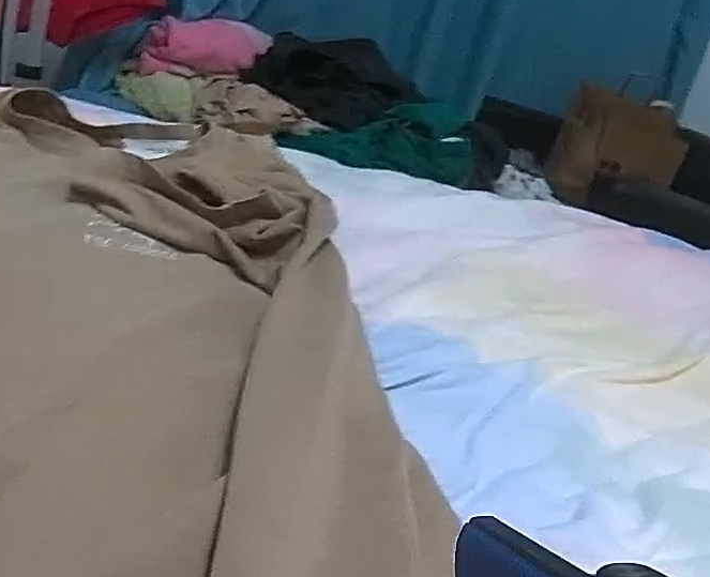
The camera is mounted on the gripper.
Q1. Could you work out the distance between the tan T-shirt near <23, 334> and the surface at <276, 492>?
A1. The surface at <276, 492> lies at a distance from the tan T-shirt near <23, 334> of about 0.153 m.

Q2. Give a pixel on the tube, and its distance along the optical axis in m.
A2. I can't find the tube in this picture.

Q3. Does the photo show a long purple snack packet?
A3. No

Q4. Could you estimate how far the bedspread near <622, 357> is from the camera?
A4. The distance between the camera and the bedspread near <622, 357> comes out to 0.638 m.

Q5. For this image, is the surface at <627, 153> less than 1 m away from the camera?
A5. No

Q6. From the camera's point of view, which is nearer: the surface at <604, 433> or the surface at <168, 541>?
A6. Between the surface at <604, 433> and the surface at <168, 541>, the one that comes first in depth is the surface at <168, 541>.

